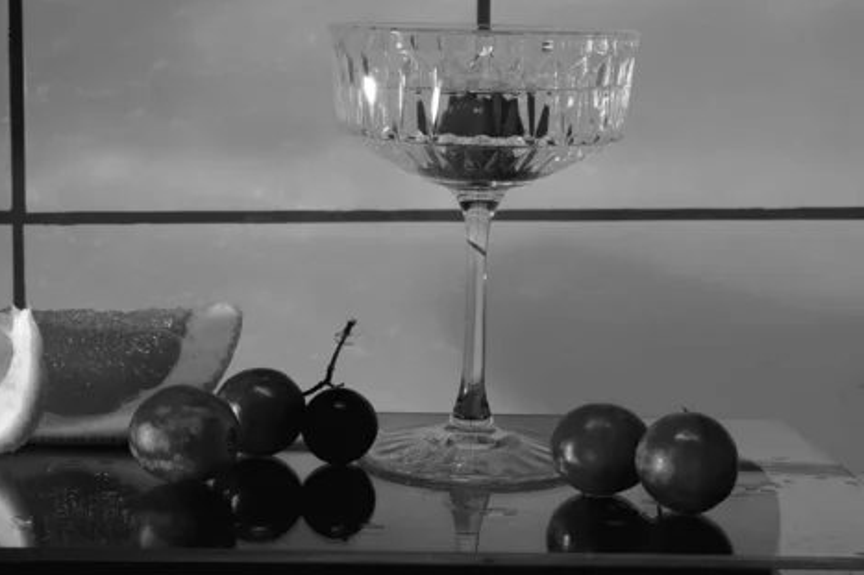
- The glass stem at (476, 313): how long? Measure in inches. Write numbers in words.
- Three inches
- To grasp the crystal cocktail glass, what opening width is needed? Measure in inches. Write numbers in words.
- Three inches
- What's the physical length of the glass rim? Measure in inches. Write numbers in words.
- Four inches
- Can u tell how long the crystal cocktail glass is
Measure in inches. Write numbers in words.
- Five inches
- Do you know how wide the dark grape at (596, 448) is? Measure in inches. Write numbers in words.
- One inch
